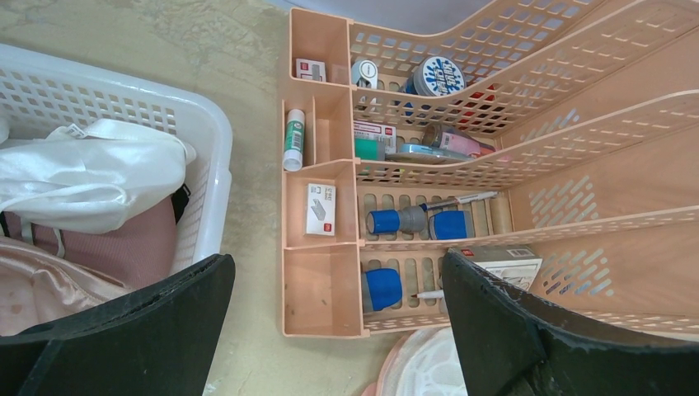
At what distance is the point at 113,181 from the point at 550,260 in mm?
452

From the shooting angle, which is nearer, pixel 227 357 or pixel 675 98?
pixel 675 98

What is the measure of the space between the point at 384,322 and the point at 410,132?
243 millimetres

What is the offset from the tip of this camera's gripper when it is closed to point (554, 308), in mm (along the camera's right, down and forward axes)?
(57, 3, -61)

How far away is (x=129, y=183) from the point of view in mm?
242

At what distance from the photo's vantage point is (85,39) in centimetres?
37.1

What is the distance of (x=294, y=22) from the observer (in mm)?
381

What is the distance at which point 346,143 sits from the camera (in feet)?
1.205

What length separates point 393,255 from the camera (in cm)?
42.8

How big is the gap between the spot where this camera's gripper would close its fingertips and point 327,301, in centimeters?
25.9

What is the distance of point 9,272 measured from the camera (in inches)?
9.85

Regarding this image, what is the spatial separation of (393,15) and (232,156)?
0.919 feet

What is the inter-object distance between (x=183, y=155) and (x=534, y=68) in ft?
1.121

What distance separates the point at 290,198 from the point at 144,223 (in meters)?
0.137

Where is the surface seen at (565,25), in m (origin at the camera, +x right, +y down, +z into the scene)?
(0.240, -0.200, 0.400)

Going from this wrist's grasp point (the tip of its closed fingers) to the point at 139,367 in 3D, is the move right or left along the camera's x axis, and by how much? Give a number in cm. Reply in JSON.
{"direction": "left", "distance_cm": 4.3}

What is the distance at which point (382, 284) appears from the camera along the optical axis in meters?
0.389

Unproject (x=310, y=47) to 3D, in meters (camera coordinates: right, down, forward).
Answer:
(-0.052, -0.183, 0.421)

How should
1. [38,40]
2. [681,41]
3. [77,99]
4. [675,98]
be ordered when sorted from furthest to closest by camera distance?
[38,40]
[681,41]
[77,99]
[675,98]

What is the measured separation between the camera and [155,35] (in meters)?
0.397

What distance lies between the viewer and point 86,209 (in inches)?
8.90

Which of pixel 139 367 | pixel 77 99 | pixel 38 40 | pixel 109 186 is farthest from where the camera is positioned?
pixel 38 40

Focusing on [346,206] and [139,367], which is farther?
[346,206]

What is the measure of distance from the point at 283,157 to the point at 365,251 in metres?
0.142

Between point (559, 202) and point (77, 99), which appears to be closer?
point (77, 99)

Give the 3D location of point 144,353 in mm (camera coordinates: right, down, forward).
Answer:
(-50, 36, 84)

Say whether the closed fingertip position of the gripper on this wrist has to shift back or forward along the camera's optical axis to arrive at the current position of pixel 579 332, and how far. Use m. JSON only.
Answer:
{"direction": "back", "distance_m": 0.081}
